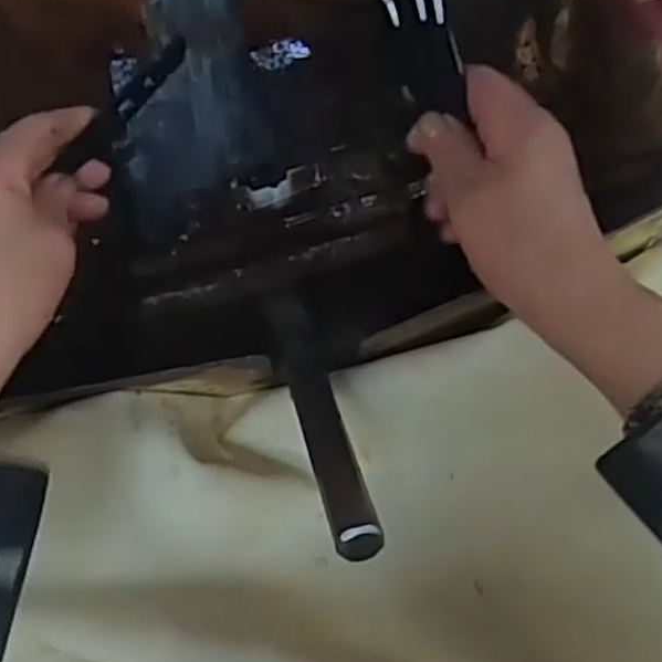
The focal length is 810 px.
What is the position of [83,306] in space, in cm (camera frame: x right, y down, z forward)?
(-17.7, -1.7, 57.3)

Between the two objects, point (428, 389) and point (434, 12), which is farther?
point (428, 389)

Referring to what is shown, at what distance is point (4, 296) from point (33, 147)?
2.92 inches

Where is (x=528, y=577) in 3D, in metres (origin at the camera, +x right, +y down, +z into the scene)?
(0.096, 0.119, 0.394)

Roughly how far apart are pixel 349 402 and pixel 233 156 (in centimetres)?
20.5

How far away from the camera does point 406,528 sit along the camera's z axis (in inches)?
16.40

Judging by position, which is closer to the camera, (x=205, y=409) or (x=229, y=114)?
(x=205, y=409)

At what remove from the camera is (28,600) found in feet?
1.152

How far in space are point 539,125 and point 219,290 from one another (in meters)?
0.181

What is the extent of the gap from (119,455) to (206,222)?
0.456ft

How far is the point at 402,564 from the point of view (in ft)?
1.354

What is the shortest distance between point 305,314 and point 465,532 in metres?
0.139

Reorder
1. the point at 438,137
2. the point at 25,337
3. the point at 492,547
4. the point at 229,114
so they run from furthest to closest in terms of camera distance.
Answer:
the point at 229,114, the point at 492,547, the point at 438,137, the point at 25,337

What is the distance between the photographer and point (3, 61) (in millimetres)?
504

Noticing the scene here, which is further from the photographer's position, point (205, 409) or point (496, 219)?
point (205, 409)

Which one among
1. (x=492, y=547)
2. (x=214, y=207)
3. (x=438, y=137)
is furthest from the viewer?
(x=214, y=207)

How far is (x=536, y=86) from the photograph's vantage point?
0.551 meters

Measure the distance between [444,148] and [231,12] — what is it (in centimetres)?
20.3

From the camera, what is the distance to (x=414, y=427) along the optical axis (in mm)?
420

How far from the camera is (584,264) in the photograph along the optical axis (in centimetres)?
31.3

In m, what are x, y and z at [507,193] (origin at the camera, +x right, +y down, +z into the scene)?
(0.071, -0.055, 0.323)

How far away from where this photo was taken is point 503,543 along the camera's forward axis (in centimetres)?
40.1

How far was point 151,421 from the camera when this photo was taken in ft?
1.321
